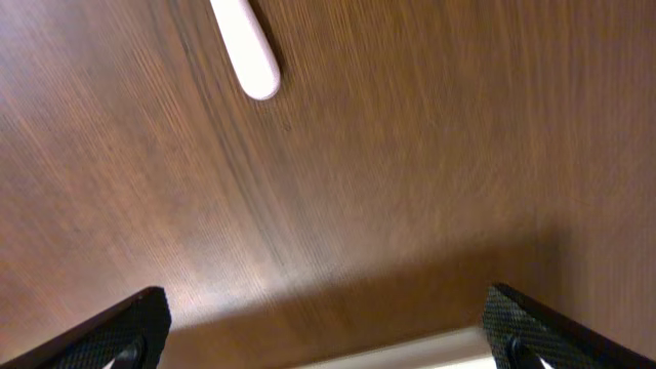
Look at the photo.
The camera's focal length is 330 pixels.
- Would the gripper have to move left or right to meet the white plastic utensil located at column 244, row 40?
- left
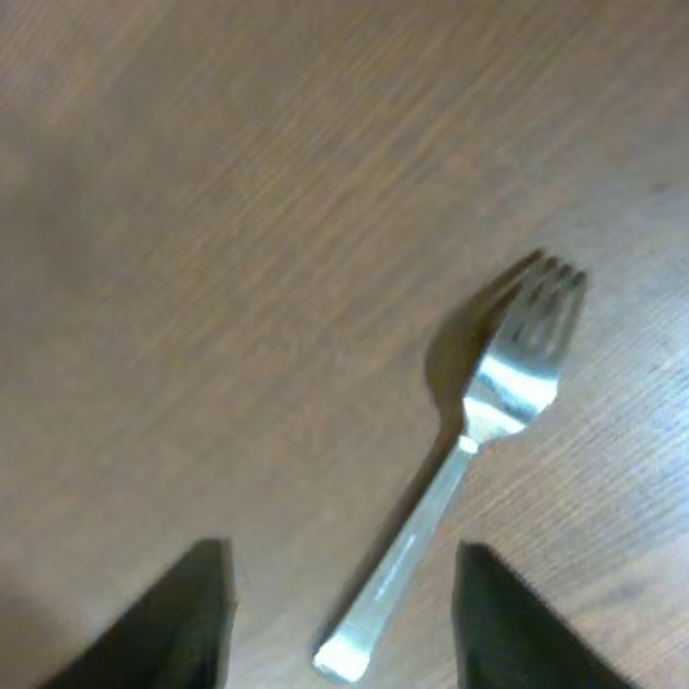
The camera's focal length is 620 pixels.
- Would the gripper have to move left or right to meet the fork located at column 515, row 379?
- right
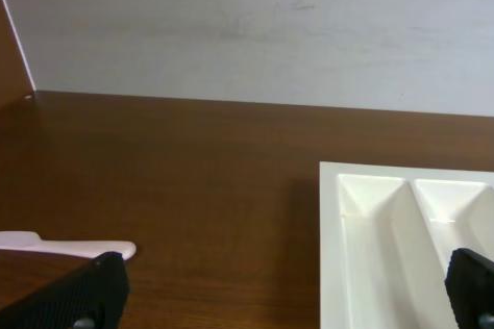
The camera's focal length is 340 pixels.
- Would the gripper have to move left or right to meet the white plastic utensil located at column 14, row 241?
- left
